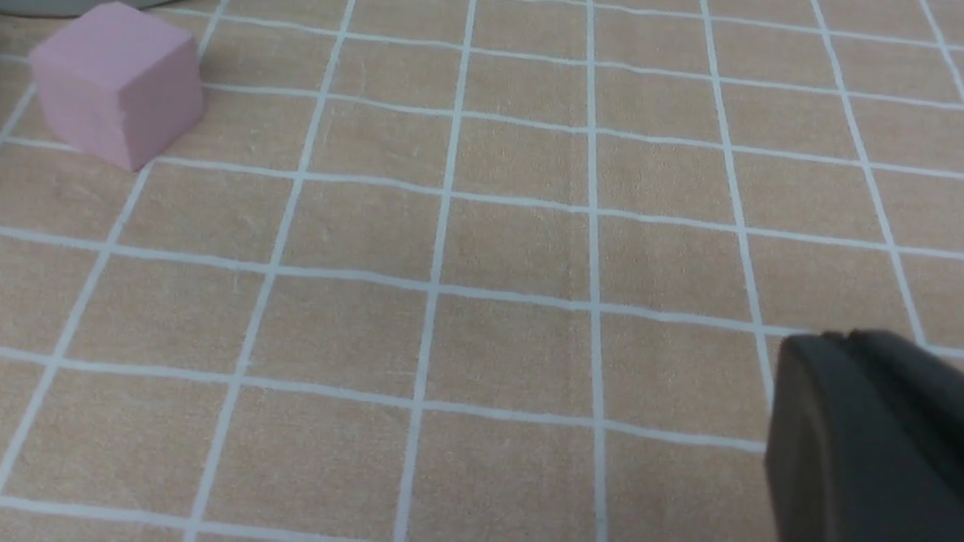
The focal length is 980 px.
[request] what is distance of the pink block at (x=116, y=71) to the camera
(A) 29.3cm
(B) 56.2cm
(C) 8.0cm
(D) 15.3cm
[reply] A
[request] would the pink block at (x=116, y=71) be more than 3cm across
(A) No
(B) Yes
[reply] B
